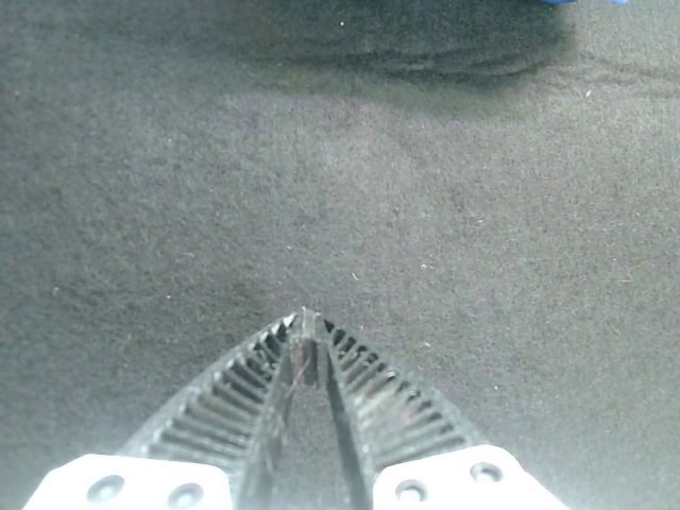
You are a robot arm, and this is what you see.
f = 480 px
<question>am i right that the spot at pixel (270,373) is further from camera than the spot at pixel (663,354)</question>
<answer>no</answer>
<question>Which one is more in the foreground, the spot at pixel (613,346) or the spot at pixel (177,373)?</question>
<answer>That would be the spot at pixel (177,373).</answer>
<question>What distance is the spot at pixel (434,121) from the camera at? I need it in centimetres. Round it.</question>
<answer>It's roughly 18 cm from the lens.</answer>
<question>Determine whether the spot at pixel (293,493) is positioned at a distance of less than 33 cm from the camera.</question>
<answer>yes</answer>
<question>Say the depth of the spot at pixel (332,211). I need it in centimetres. Round it.</question>
<answer>Looks like 16 cm.</answer>
<question>The spot at pixel (613,346) is how far from the spot at pixel (663,354)? I need it in centimetres. Round it.</question>
<answer>Around 2 cm.</answer>
<question>What is the Euclidean distance between the spot at pixel (270,373) and the spot at pixel (293,493)? I need it in centimetres. Round it.</question>
<answer>They're about 6 cm apart.</answer>
